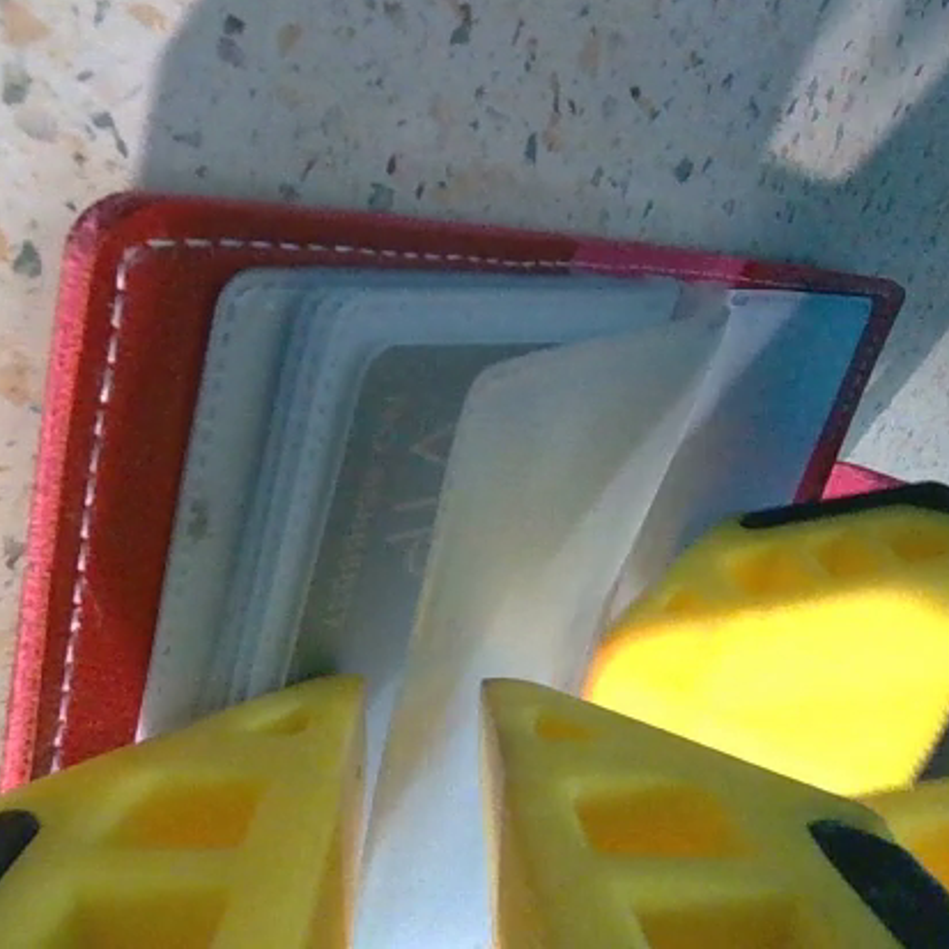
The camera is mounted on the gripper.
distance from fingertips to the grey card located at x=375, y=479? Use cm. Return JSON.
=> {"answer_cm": 2.9}
